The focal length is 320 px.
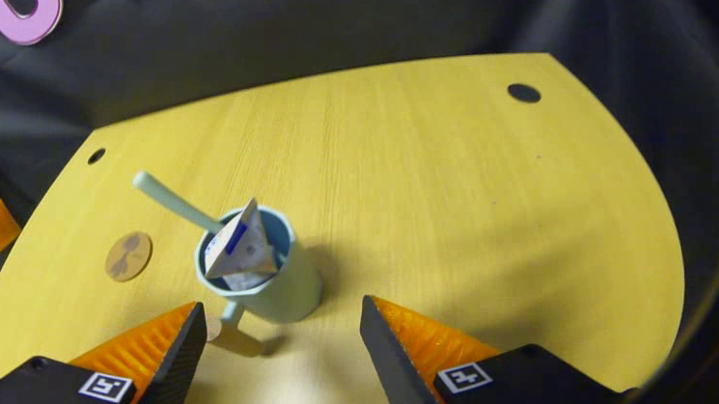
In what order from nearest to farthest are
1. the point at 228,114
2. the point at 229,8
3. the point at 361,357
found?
the point at 361,357, the point at 229,8, the point at 228,114

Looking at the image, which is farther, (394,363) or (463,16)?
(463,16)

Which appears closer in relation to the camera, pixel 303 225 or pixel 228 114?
pixel 303 225

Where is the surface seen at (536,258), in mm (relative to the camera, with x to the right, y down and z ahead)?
(170, 63, 254)

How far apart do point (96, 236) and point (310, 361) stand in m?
0.391

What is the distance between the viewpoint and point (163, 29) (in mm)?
390

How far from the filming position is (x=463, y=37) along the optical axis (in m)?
0.479

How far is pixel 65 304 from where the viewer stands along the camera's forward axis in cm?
26.3

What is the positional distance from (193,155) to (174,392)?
45.3cm

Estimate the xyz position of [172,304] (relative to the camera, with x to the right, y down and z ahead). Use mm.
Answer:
(-189, 131, 270)

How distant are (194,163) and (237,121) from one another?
121mm

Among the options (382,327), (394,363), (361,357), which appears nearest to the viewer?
(394,363)

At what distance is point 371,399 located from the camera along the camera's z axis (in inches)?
7.80

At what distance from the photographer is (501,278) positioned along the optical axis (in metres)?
0.251

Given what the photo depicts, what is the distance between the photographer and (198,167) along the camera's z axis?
16.54 inches

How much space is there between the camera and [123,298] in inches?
10.81

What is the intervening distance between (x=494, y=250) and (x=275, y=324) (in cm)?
21.1

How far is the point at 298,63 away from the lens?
510mm

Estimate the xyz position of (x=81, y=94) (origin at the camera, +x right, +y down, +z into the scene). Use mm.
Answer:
(-578, -256, 421)

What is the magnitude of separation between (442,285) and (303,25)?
485 millimetres

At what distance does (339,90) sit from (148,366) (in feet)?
1.664

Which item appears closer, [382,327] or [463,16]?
[382,327]

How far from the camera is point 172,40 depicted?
41.4 centimetres
